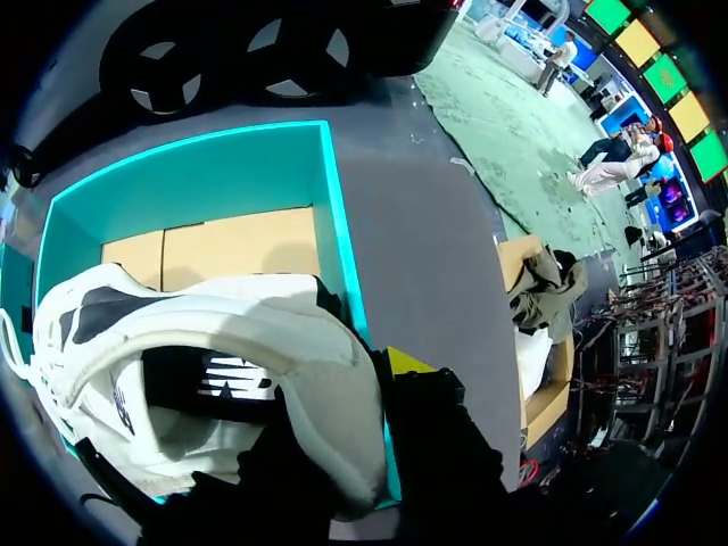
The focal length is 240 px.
Q: Report the depth value at point column 529, row 420. Roughly is fine.
A: 70 cm
Q: Report the depth value at point column 499, row 229. Roughly is fine.
A: 140 cm
Q: Report the depth value at point column 278, row 108. Roughly is fine.
A: 123 cm
